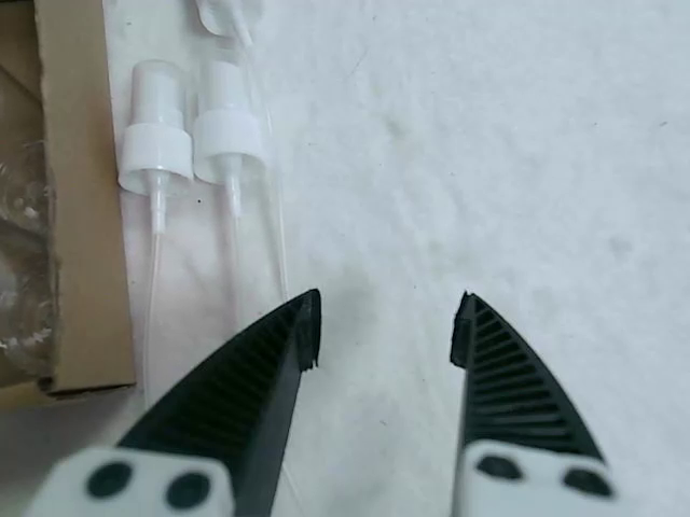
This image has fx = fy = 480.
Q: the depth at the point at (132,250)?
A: 17.1 cm, roughly.
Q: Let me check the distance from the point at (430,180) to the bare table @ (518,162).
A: Best guess: 3.4 cm.
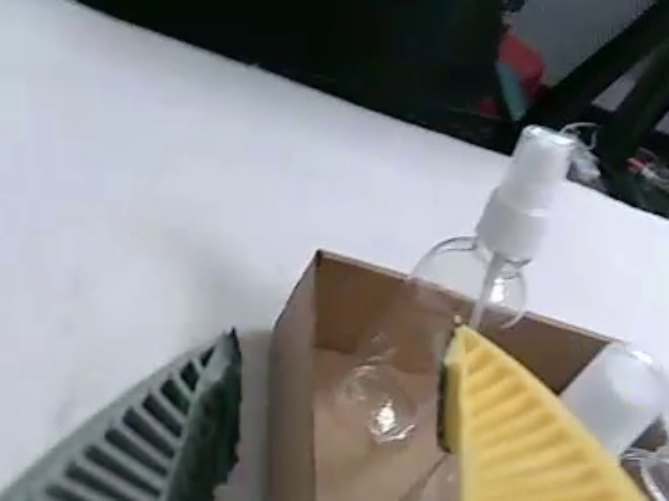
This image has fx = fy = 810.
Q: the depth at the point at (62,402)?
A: 31.6 cm, roughly.
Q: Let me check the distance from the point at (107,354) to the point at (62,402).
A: Best guess: 2.7 cm.
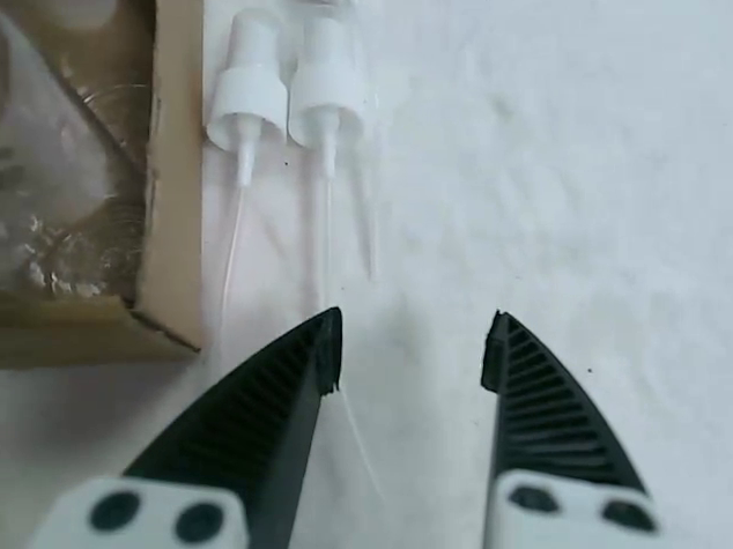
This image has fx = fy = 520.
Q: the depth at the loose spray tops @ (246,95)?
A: 18.6 cm, roughly.
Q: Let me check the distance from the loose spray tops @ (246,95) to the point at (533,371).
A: Best guess: 13.7 cm.
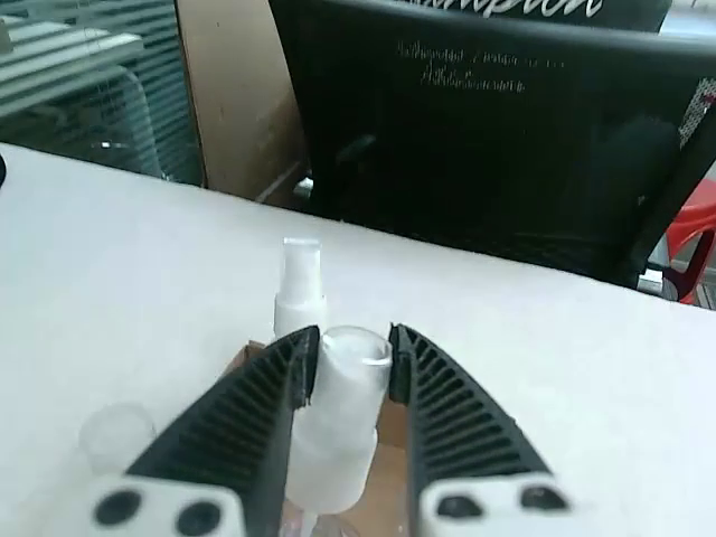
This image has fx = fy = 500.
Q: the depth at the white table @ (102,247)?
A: 44.8 cm, roughly.
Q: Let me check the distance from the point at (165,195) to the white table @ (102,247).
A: Best guess: 9.9 cm.
